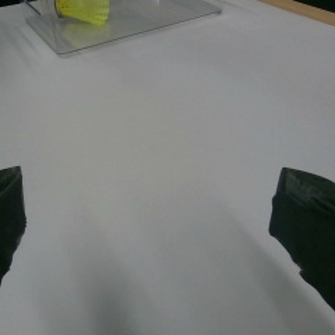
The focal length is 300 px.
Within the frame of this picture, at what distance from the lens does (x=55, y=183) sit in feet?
0.689

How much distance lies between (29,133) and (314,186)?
22.9 cm

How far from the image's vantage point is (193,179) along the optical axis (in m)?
0.220

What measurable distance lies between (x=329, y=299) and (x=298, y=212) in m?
0.022

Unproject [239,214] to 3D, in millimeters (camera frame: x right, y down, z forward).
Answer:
(44, 30, 201)

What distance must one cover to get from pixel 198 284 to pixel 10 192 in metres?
0.122

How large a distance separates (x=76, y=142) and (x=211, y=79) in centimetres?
15.7

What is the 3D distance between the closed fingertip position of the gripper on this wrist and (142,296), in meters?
0.077

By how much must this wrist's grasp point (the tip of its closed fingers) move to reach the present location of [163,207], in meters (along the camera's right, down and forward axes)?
(0.007, 0.018, 0.089)

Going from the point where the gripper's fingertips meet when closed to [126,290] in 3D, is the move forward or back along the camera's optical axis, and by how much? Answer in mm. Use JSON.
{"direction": "forward", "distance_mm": 49}

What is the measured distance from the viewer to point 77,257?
0.172m

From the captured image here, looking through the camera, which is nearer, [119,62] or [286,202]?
[286,202]

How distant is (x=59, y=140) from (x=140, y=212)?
101 mm

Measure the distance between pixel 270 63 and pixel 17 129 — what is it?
0.880ft

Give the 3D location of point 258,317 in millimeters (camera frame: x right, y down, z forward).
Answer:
(44, 74, 158)

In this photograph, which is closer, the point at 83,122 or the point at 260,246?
the point at 260,246

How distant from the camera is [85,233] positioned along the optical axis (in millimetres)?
183

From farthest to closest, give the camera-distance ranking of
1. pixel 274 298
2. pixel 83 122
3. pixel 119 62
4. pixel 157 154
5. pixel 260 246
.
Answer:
pixel 119 62 > pixel 83 122 > pixel 157 154 > pixel 260 246 > pixel 274 298

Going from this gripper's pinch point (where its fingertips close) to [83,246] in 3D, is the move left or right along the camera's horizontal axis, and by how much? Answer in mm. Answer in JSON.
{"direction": "left", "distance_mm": 41}

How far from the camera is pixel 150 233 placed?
0.187 m

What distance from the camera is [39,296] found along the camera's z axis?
154mm

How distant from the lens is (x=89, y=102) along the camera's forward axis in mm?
282

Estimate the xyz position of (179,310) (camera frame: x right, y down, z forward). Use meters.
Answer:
(0.005, 0.073, 0.156)

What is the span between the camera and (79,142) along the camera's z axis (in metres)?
0.242

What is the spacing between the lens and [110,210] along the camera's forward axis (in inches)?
7.75

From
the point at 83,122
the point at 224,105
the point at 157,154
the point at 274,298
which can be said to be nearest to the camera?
the point at 274,298

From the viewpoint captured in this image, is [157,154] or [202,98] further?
[202,98]
